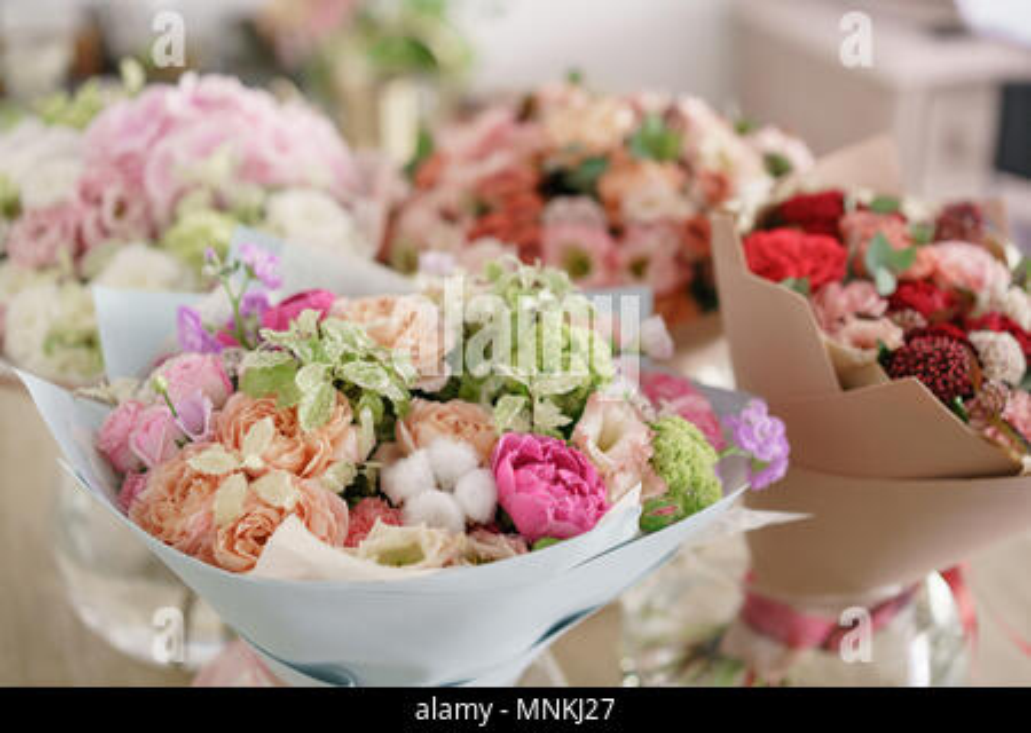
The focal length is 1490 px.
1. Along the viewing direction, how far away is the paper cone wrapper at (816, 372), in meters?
0.821
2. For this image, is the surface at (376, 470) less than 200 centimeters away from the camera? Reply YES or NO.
YES.
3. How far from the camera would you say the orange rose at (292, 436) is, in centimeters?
71.5
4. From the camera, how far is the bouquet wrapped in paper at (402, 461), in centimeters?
70.9
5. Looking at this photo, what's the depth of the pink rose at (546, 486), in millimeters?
688
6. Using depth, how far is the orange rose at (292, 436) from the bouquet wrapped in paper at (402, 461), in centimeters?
5.5
